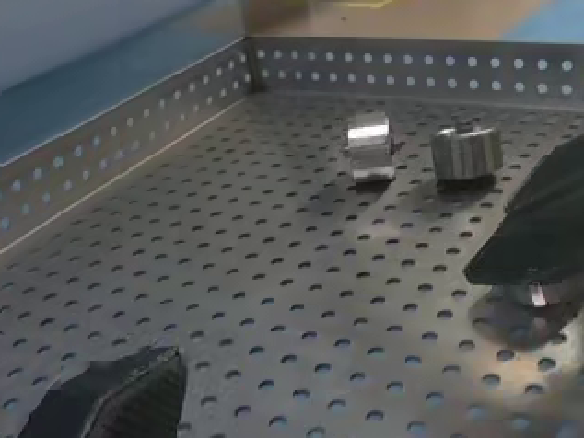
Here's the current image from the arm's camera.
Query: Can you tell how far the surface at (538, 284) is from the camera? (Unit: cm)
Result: about 27.2 cm
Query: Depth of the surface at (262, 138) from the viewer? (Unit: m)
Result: about 0.484 m
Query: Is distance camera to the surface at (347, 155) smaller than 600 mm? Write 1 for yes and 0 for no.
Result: 1
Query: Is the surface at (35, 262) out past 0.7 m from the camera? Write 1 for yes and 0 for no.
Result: 0
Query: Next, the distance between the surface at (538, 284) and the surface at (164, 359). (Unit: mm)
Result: about 209 mm
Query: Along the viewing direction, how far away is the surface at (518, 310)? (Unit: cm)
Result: about 27.4 cm
